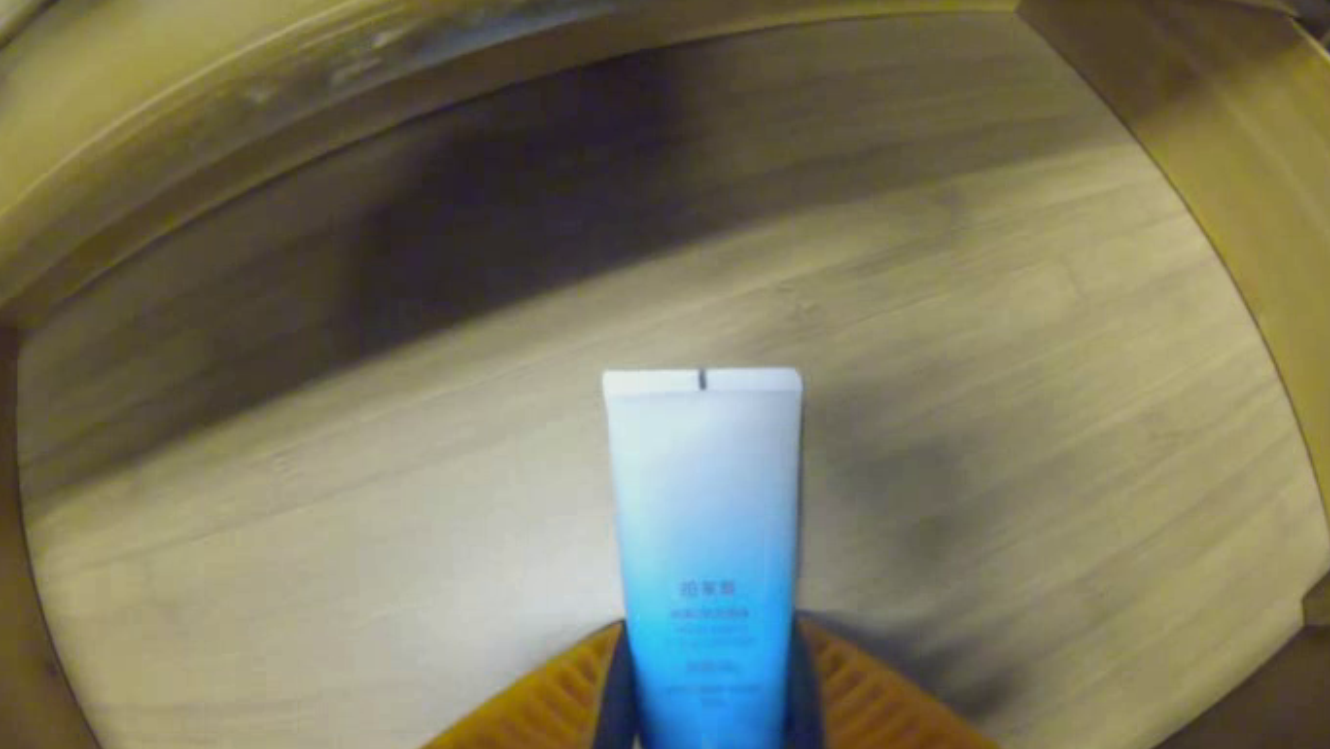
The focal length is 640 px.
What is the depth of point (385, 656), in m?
0.15
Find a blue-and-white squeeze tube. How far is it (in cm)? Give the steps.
Position in the image: (704, 551)
Endpoints: (625, 605), (794, 605)
Size in pixels = 794 - 625 = 169 px
Actual size: about 3.5 cm
Depth = focal length * actual size / size in pixels = 640 * 3.5 / 169 = 13.3 cm
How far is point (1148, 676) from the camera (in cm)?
15.6
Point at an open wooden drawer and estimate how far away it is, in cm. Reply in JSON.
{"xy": [975, 318], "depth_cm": 18.1}
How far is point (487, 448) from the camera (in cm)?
16.9
